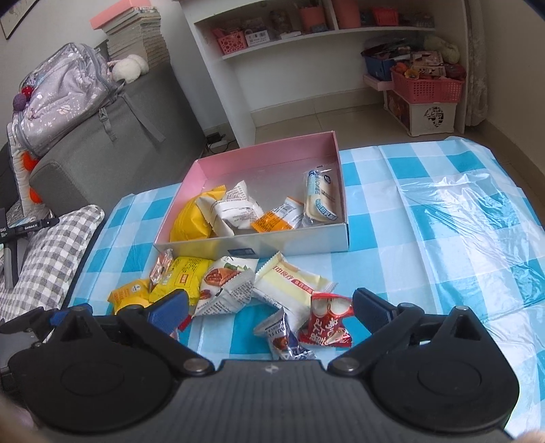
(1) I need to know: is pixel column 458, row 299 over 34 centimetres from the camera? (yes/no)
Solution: No.
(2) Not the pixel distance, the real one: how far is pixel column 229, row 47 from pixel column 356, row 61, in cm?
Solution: 62.0
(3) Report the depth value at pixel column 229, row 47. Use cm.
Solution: 81.6
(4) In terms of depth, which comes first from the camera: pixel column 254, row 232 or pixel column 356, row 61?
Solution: pixel column 254, row 232
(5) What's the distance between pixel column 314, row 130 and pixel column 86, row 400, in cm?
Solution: 121.1
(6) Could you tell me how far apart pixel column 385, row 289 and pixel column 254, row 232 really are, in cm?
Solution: 17.2
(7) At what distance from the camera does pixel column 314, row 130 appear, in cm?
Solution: 110.4
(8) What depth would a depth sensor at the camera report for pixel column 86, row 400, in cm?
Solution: 3.4
